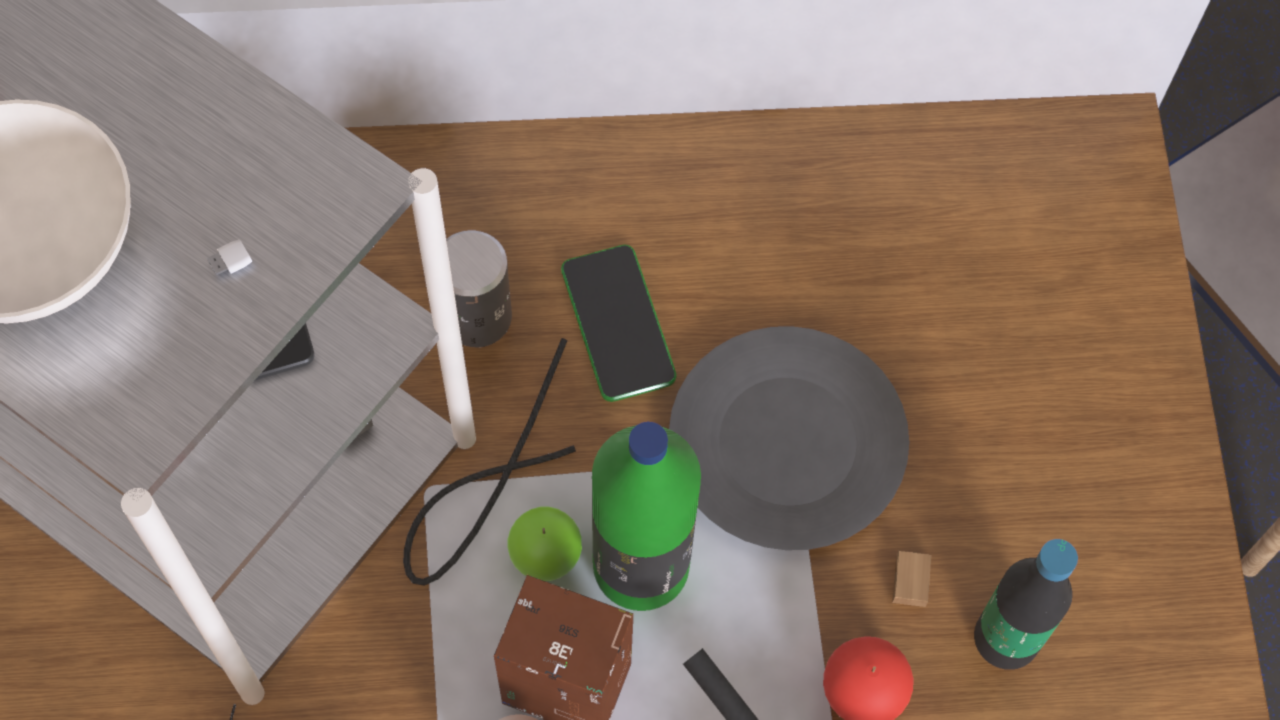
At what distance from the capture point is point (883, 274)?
2014 millimetres

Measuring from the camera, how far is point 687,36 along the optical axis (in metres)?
1.953

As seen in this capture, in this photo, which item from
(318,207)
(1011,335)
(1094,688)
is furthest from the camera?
(1011,335)

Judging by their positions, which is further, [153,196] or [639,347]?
[639,347]

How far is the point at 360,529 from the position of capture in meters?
1.889

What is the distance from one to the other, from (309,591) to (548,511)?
0.226 meters

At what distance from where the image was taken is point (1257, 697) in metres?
1.854

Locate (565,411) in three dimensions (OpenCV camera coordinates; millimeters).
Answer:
(-70, 48, 1952)

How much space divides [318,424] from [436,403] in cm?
29.4

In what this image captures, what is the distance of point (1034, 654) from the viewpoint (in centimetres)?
183.1

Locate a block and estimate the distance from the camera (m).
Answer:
(912, 578), 1.875 m

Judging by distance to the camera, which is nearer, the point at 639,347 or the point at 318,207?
the point at 318,207

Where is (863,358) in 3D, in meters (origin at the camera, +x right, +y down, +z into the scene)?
(0.210, -0.001, 1.960)

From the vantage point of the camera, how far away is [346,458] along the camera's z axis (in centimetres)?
191.6

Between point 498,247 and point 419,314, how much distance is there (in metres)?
0.195

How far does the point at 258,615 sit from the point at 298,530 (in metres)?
0.085

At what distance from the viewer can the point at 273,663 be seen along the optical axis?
184.1cm

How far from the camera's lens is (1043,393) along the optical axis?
1967 mm

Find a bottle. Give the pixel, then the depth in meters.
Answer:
(644, 515), 1.654 meters
